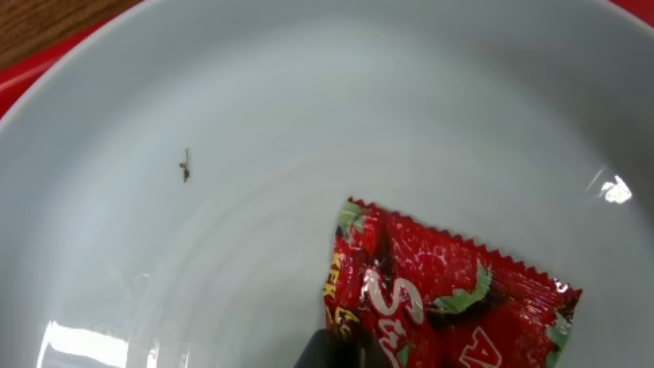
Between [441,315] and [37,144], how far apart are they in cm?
8.9

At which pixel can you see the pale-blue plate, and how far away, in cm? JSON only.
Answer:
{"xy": [319, 114], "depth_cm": 10.1}

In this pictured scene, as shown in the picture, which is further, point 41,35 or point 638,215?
point 41,35

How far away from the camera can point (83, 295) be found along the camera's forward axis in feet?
0.315

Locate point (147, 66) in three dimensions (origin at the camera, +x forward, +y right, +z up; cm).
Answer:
(9.3, -3.7, 2.4)

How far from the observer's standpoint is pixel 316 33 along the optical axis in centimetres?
9.8

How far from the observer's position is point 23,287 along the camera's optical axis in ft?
0.308

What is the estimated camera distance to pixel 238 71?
9.8 centimetres

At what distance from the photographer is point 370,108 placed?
101mm

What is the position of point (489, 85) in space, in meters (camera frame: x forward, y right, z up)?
(0.097, 0.037, 0.022)

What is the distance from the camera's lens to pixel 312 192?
0.098m

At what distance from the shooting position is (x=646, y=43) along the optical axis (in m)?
0.085

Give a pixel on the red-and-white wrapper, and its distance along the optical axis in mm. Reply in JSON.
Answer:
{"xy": [469, 318], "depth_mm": 92}

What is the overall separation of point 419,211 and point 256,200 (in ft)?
0.120

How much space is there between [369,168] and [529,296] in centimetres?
4.5

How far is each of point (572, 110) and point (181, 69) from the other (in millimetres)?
85

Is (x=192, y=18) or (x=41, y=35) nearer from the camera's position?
(x=192, y=18)

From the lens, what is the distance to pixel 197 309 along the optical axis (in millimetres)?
97
